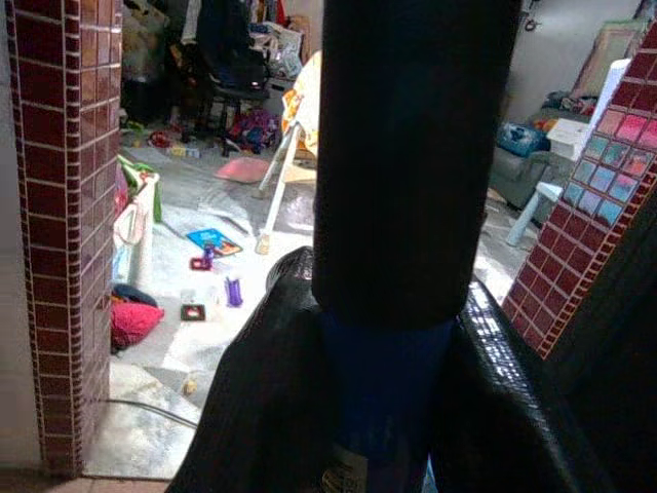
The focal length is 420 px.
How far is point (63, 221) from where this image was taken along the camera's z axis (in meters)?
0.598

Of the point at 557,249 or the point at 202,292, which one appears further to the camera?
the point at 202,292

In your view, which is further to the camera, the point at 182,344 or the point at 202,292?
the point at 202,292

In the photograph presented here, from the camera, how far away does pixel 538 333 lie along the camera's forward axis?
2.955ft

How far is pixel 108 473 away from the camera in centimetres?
87.5

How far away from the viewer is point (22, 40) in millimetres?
492

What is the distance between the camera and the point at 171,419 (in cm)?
101.9

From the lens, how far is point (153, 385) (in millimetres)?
1089

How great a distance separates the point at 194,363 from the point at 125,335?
204 mm

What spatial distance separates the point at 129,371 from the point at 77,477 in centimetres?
28.8

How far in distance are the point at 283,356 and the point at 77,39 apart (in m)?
0.603

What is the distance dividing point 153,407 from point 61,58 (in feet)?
2.753

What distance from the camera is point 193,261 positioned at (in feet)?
5.374

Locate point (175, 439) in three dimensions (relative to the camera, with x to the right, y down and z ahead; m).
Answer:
(-0.368, 0.471, 0.976)

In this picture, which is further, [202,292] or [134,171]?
[202,292]

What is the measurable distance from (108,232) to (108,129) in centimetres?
19.6

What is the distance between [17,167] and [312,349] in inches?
26.13

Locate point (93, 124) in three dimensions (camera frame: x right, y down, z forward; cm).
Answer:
(-34.8, -17.0, 60.7)

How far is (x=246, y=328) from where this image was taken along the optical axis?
0.066 meters

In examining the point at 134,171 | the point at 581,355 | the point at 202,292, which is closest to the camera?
the point at 581,355

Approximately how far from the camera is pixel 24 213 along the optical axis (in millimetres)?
589

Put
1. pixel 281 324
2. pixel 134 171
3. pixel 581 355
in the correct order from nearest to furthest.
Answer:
pixel 281 324 → pixel 581 355 → pixel 134 171

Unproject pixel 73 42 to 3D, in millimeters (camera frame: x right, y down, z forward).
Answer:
(-314, -242, 505)
